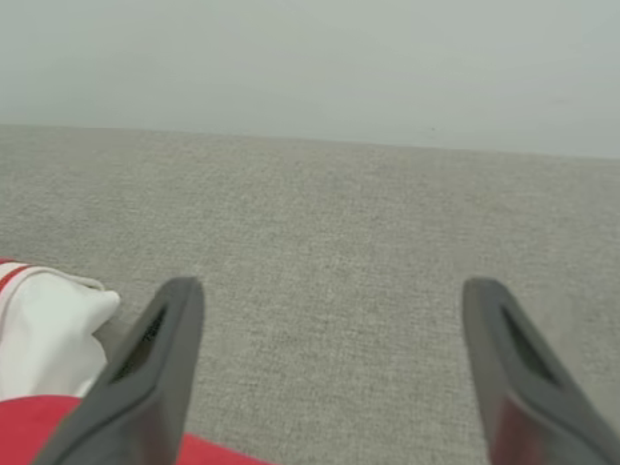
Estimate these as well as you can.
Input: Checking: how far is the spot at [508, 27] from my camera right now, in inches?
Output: 22in.
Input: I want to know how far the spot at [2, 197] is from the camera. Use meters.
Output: 0.39m.
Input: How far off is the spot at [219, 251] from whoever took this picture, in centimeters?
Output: 33cm.
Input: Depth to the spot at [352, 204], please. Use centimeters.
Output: 37cm.
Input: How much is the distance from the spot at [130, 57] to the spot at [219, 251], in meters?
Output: 0.39m.
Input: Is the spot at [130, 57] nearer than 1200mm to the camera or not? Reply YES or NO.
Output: YES.
